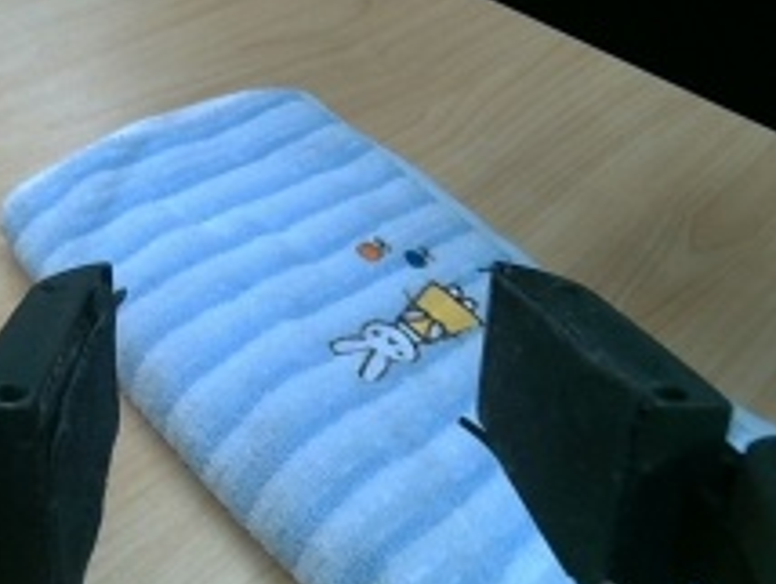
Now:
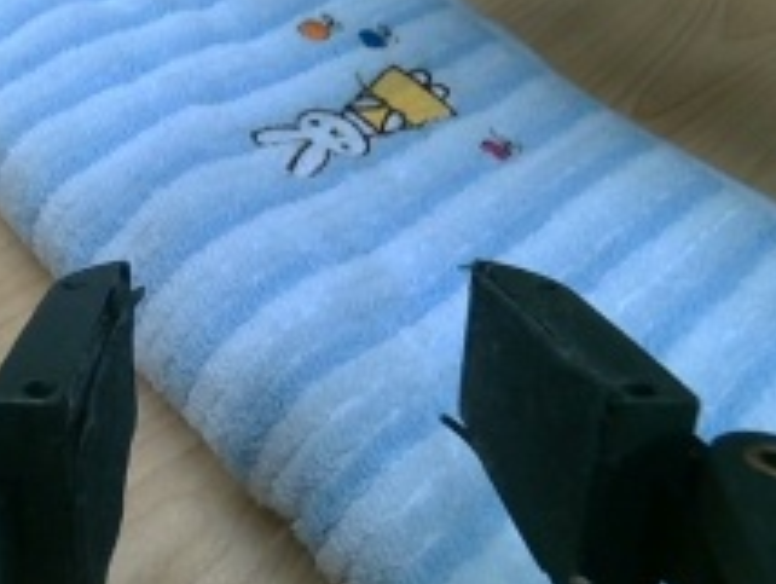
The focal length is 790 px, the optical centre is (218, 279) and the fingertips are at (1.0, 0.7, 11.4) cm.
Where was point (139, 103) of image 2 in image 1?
[243, 318]
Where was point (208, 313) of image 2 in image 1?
[312, 497]
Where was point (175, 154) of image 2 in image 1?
[276, 363]
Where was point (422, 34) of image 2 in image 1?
[453, 254]
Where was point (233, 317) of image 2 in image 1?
[332, 500]
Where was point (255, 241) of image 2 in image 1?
[343, 438]
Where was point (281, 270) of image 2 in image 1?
[363, 463]
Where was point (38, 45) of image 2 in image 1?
[159, 265]
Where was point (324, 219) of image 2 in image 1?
[391, 418]
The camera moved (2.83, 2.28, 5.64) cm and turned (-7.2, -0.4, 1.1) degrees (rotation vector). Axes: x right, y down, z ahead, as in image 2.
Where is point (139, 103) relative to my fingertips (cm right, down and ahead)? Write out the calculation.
Same point in image 1: (243, 318)
Lens distortion: small
With the camera's turn undone = (243, 318) rotated by (7.2, 0.4, -1.1) degrees = (248, 218)
Parallax in y = 218 − 103 = 115 px
Pixels from centre = 218 − 279 = -61 px
Depth = (focal length × move down − pixels from centre × move ahead) / parallax = (790 × 2.28 − (-61) × 5.64) / 115 = (1801.2 − (-344.04)) / 115 = 2145.24 / 115 = 18.7 cm
Right of the camera = (x − centre x) × depth / focal length = (139 − 218) × 18.7 / 790 = -1.9 cm
Down from the camera = (y − centre y) × depth / focal length = (103 − 279) × 18.7 / 790 = -4.2 cm
Offset = (right, down, depth) − fingertips = (-1.9, -4.2, 18.7) − (1.0, 0.7, 11.4) = (-2.9, -4.9, 7.3) cm
If I closed now, would that point be between the fingertips? no
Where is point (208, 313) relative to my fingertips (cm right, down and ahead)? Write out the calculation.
Same point in image 1: (312, 497)
Lens distortion: small
With the camera's turn undone = (312, 497) rotated by (7.2, 0.4, -1.1) degrees = (318, 392)
Parallax in x = 318 − 208 = 110 px
Pixels from centre = 318 − 218 = 100 px
Depth = (focal length × move right − pixels from centre × move ahead) / parallax = (790 × 2.83 − 100 × 5.64) / 110 = (2235.7 − 564) / 110 = 1671.7 / 110 = 15.2 cm
Right of the camera = (x − centre x) × depth / focal length = (208 − 218) × 15.2 / 790 = -0.2 cm
Down from the camera = (y − centre y) × depth / focal length = (313 − 279) × 15.2 / 790 = 0.7 cm
Offset = (right, down, depth) − fingertips = (-0.2, 0.7, 15.2) − (1.0, 0.7, 11.4) = (-1.2, 0.0, 3.8) cm
If I closed now, would that point be between the fingertips? no
